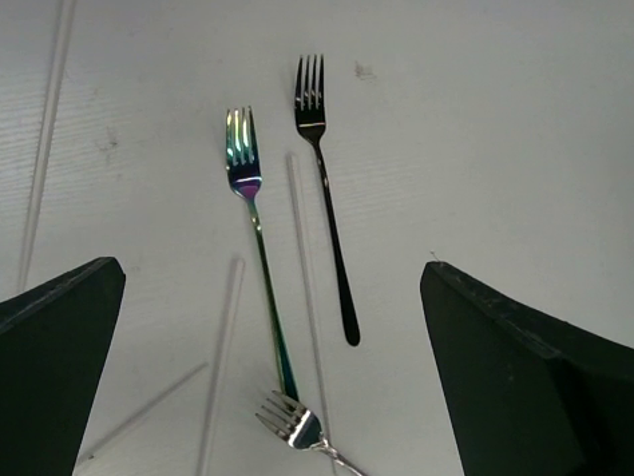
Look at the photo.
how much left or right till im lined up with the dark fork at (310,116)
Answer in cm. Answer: Right 1.8 cm
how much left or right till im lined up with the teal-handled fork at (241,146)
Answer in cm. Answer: Left 3.0 cm
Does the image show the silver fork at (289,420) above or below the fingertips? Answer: Below
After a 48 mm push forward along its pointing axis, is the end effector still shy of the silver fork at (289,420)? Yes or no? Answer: No
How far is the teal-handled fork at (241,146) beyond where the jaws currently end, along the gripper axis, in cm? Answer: About 18.2 cm
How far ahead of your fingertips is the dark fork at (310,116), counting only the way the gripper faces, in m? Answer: About 0.214 m
